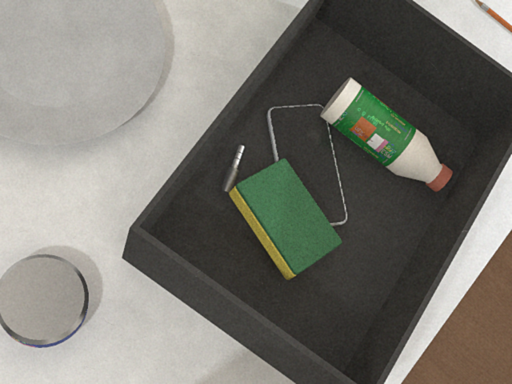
camera-nearest of the surface at (x=445, y=167) and the can seen at (x=42, y=301): The can seen at (x=42, y=301)
camera-nearest of the surface at (x=363, y=34) and the surface at (x=390, y=344): The surface at (x=390, y=344)
viewer distance to the bottle seen at (x=385, y=135): 31.0 inches
distance camera to the sponge seen at (x=285, y=218): 29.4 inches
depth of the surface at (x=294, y=118): 32.2 inches
